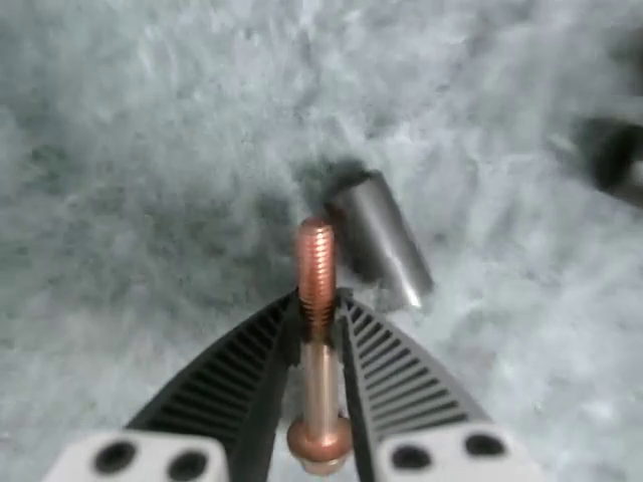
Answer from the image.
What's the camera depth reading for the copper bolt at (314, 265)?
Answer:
11.6 cm, roughly.
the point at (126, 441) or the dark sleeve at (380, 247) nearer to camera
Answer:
The point at (126, 441), I think.
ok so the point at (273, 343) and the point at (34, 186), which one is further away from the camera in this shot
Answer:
Farther: the point at (34, 186)
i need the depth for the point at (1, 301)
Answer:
The depth is 14.0 cm.
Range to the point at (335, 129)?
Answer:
The depth is 12.5 cm.
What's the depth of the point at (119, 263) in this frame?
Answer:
13.6 cm, roughly.
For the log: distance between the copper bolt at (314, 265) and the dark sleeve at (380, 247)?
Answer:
approx 1.7 cm
